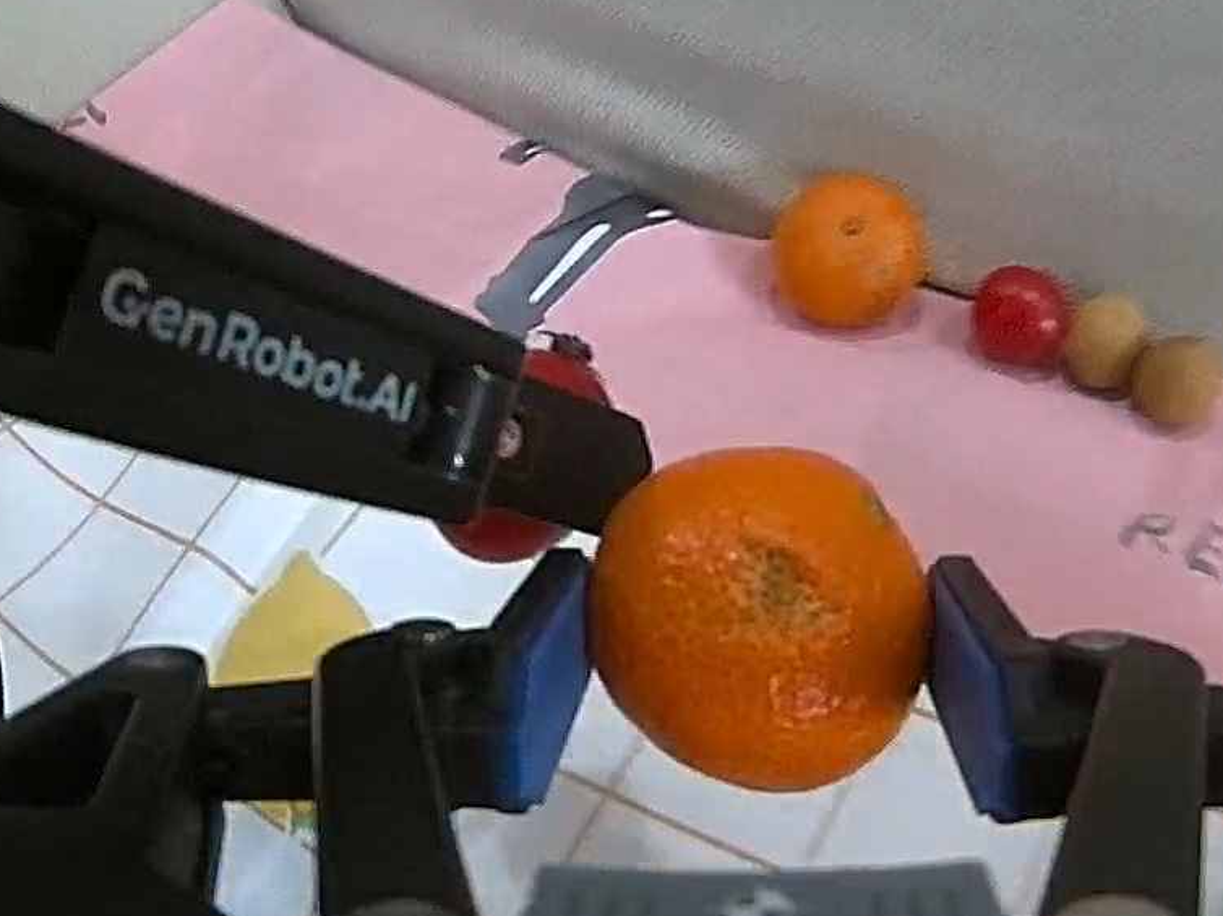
Measured from the small red tomato at (1021,315), is the orange mandarin up or down in the camera frame? Down
Toward which side of the frame must the small red tomato at (1021,315) be moved to get to the orange mandarin? Say left or right. Left
To reach where the orange mandarin sits, must the small red tomato at (1021,315) move closer to the camera or farther from the camera? Closer
